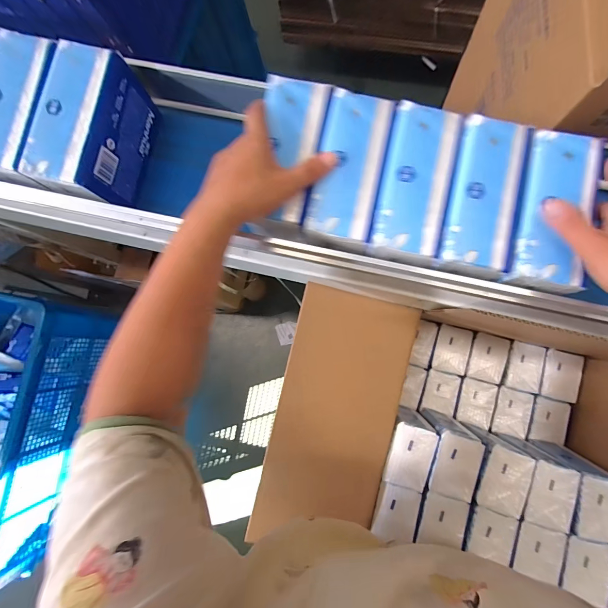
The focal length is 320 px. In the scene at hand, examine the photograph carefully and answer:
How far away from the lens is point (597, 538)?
0.40 m

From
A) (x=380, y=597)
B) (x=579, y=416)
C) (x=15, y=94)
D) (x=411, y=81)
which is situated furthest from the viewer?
(x=411, y=81)

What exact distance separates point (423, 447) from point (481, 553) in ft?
0.54

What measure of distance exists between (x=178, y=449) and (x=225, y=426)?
1050mm

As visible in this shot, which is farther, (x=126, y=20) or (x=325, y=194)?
(x=126, y=20)

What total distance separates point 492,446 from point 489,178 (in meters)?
0.37

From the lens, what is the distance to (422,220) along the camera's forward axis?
0.29 m

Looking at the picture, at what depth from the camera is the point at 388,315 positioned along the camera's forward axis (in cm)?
45.1

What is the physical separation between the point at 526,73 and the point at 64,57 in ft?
1.76

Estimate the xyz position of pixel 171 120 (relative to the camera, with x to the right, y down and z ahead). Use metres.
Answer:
(-0.165, -0.231, 0.431)

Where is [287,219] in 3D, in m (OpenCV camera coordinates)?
(-0.013, -0.078, 0.303)

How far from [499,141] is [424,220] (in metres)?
0.10

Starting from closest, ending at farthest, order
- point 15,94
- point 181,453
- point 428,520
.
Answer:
point 181,453
point 15,94
point 428,520

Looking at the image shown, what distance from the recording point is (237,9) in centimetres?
107.1

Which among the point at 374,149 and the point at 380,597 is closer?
the point at 380,597

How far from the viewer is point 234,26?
1.08 m

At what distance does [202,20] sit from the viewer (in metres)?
0.95

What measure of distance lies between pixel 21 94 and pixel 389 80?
1305 millimetres

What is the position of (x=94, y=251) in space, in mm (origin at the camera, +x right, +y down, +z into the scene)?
(-531, -130, 863)

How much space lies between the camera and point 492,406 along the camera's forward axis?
1.830ft

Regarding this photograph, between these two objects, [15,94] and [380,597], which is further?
[15,94]

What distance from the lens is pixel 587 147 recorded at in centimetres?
27.8

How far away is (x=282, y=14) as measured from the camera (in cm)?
115.4
